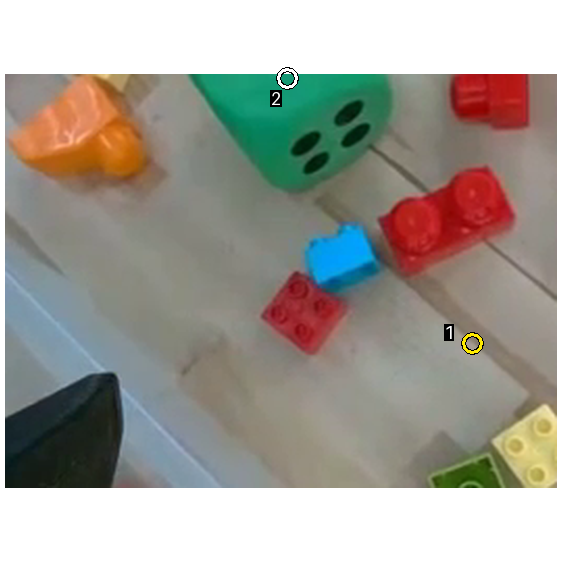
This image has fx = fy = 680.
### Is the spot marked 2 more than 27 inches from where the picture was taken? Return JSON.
{"value": false}

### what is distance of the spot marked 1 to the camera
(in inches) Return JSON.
{"value_in": 13.6}

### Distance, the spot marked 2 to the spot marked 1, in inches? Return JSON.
{"value_in": 6.3}

